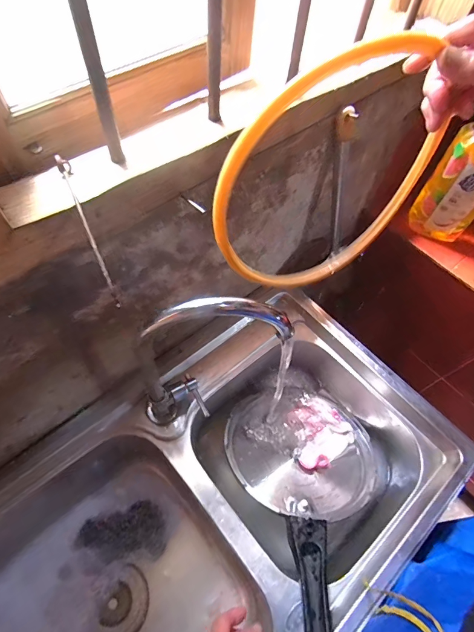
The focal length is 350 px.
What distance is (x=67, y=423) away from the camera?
0.542m

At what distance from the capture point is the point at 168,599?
1.931 ft

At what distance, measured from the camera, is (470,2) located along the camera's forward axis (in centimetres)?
51.5

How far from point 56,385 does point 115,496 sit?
0.297m

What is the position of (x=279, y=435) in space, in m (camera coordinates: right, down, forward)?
(0.082, 0.229, 0.679)

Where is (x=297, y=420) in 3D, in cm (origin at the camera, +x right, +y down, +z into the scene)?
(11.7, 20.5, 69.3)

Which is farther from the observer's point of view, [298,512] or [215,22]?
[298,512]

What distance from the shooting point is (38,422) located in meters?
0.487

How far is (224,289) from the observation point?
579mm

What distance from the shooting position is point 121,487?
2.126 ft

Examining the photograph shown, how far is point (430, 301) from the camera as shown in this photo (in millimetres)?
806

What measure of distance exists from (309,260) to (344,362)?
26.5 cm

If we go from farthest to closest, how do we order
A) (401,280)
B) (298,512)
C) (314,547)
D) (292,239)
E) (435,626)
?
(401,280), (292,239), (298,512), (314,547), (435,626)

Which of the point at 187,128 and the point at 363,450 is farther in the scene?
the point at 363,450

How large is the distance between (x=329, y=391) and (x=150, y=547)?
0.432 meters

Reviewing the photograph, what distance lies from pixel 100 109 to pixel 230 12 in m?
0.208

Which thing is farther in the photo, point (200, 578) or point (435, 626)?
point (200, 578)

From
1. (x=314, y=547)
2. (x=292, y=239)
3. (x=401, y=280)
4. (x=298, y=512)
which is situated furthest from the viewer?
(x=401, y=280)

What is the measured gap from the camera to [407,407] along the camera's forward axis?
0.591 m

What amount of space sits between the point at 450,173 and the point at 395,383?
0.385 metres

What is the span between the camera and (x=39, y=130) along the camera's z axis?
12.10 inches

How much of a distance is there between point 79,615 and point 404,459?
593 mm

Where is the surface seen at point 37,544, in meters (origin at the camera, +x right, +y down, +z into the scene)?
(-0.344, 0.393, 0.611)
